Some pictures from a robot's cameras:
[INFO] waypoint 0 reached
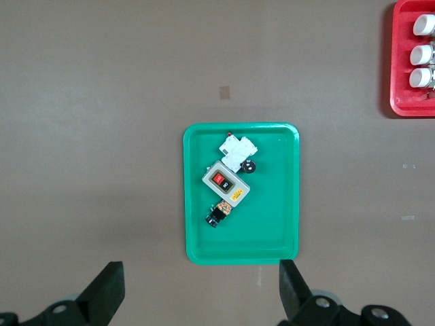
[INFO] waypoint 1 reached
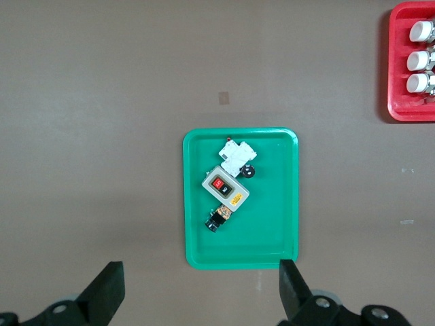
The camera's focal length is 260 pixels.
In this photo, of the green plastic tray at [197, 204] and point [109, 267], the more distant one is the green plastic tray at [197, 204].
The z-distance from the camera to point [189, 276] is sixty-five centimetres.
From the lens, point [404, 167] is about sixty-three centimetres away.
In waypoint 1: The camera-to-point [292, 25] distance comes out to sixty-one centimetres.
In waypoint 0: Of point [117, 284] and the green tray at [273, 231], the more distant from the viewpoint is the green tray at [273, 231].
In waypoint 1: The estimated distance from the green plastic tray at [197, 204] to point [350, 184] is thirty-seven centimetres.
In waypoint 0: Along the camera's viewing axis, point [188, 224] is sixty-one centimetres out.
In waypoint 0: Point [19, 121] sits sixty-two centimetres from the camera.
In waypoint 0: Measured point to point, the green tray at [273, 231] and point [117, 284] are fifty-four centimetres apart.
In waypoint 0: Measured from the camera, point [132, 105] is sixty-one centimetres away.
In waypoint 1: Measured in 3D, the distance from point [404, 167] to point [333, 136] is nineteen centimetres.
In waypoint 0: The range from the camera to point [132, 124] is sixty-two centimetres.
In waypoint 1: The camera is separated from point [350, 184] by sixty-three centimetres.
